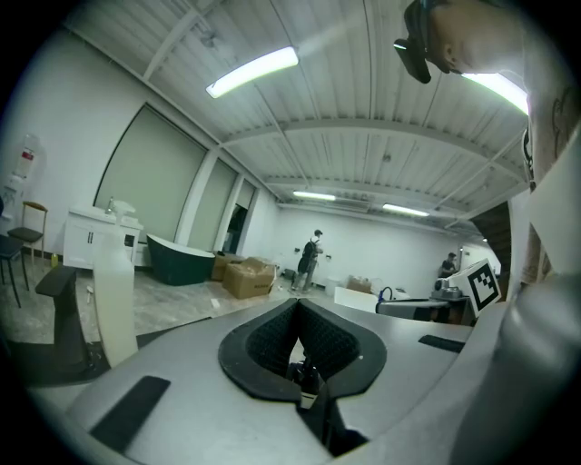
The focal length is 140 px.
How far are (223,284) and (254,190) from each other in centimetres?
298.5

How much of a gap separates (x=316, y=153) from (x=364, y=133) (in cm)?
100.0

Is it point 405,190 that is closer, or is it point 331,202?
point 405,190

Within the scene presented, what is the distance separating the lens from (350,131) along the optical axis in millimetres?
1521

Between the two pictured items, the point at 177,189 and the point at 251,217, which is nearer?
the point at 177,189

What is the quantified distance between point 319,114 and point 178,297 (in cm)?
319.3

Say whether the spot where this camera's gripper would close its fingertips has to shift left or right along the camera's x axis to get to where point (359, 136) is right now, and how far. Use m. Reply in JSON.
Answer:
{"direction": "right", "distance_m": 1.007}

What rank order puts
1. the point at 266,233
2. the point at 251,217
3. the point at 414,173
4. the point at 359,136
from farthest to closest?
the point at 266,233, the point at 251,217, the point at 414,173, the point at 359,136

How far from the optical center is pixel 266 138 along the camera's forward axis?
232.5 cm

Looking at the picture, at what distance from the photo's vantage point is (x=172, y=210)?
2051mm

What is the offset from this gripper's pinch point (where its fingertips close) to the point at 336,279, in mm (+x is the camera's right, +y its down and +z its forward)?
(1240, 1354, 3780)

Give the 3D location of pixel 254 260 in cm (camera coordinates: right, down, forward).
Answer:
(-80.1, 56.3, 267.0)

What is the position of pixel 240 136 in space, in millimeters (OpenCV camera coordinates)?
(-1046, -1843, 2232)

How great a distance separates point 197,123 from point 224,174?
135.0 centimetres

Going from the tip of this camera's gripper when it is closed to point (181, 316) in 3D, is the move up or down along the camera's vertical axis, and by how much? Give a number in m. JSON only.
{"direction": "down", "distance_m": 0.876}

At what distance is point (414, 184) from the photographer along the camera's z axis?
7.719 ft

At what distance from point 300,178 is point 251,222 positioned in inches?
75.47

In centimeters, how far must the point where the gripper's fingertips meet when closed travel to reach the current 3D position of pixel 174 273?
242.9

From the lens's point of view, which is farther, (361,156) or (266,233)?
(266,233)

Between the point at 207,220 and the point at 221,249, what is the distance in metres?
0.772

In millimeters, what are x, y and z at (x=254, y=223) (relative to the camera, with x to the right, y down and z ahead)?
(-1236, -261, 4159)

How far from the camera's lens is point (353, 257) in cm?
412.8

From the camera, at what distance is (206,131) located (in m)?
2.002

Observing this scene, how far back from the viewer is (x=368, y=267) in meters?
3.925

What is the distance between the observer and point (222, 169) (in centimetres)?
292.2

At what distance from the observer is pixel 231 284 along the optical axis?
2195mm

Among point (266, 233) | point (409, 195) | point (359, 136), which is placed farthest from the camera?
point (266, 233)
